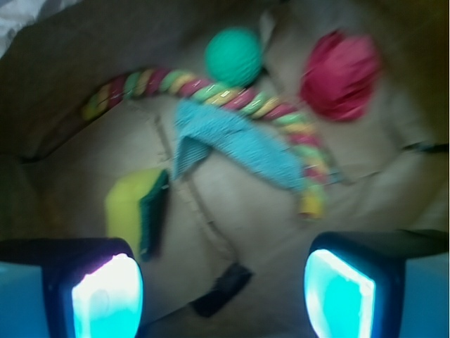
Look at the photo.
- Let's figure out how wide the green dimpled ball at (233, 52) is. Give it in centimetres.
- Around 3.9 centimetres.
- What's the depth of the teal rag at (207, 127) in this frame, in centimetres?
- Around 14.4 centimetres.
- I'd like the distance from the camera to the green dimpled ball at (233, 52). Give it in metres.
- Around 0.149 metres.
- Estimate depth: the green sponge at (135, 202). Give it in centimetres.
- Around 14.1 centimetres.
